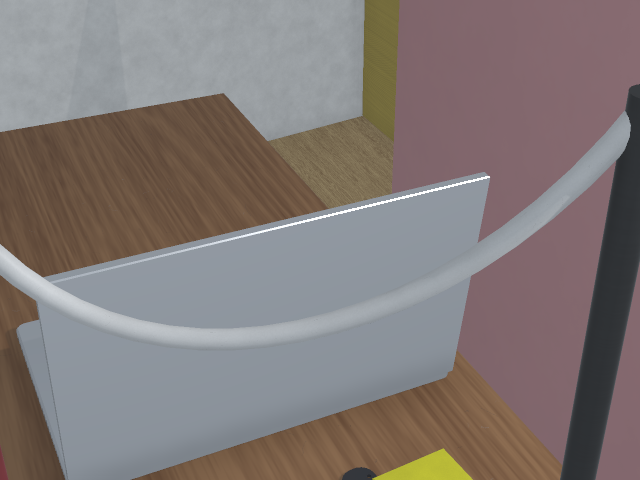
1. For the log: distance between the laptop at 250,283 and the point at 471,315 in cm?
roughly 85.7 centimeters
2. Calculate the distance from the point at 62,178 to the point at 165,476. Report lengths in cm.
roughly 54.4 centimeters
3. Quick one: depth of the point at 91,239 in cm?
roughly 108.7 centimeters
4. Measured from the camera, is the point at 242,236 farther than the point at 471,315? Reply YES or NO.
NO
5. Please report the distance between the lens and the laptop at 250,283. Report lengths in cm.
roughly 70.2 centimeters
